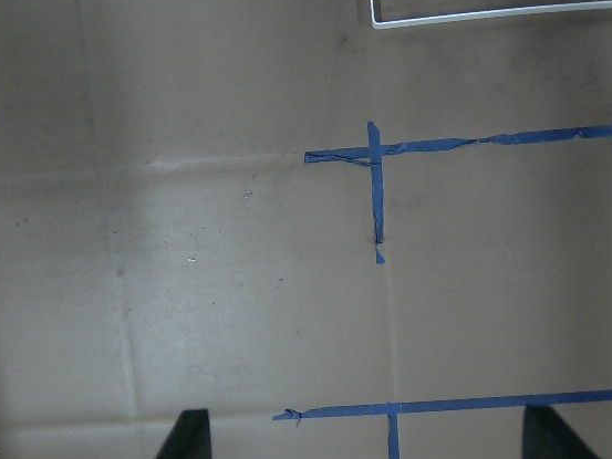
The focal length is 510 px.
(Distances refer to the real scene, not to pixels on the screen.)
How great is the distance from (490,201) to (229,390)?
300 millimetres

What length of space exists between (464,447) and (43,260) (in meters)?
0.43

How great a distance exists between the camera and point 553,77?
441 millimetres

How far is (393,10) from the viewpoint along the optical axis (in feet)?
1.46

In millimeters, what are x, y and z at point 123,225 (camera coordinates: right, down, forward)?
(-169, -4, 485)

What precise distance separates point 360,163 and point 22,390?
394mm

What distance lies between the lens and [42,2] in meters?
0.47

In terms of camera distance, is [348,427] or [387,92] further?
[348,427]

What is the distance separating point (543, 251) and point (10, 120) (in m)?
0.50

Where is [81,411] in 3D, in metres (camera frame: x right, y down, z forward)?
(-0.218, 0.178, 0.507)

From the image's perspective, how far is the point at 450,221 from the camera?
460 millimetres

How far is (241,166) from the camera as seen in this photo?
0.47m

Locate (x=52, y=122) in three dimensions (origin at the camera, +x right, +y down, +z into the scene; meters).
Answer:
(-0.232, -0.098, 0.481)

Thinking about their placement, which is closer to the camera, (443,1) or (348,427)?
(443,1)

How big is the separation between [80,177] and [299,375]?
0.901ft

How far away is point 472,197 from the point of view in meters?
0.46

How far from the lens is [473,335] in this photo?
46.8cm

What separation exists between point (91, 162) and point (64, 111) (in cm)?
5.1

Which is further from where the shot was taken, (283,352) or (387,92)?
(283,352)

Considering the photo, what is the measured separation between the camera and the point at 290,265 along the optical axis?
47.6cm

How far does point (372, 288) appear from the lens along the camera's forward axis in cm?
47.2
